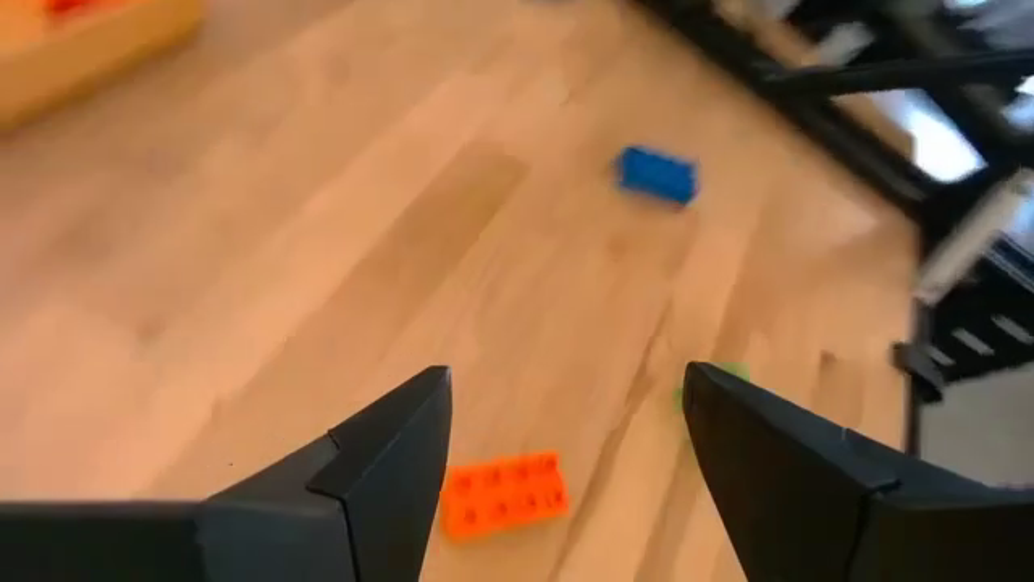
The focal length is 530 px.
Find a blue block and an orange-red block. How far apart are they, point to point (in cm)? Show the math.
Blue block: pixel (658, 175), depth ≈ 41.6 cm
Orange-red block: pixel (504, 493), depth ≈ 27.6 cm
Offset in the image plane ≈ 23.2 cm
Depth offset = 41.6 − 27.6 = 14.0 cm
Total distance = √(offset in the image plane² + depth offset²) = √(23.2² + 14.0²) = 27.1 cm
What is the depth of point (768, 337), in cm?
41.3
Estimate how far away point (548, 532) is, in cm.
28.5
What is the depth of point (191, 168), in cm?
29.7
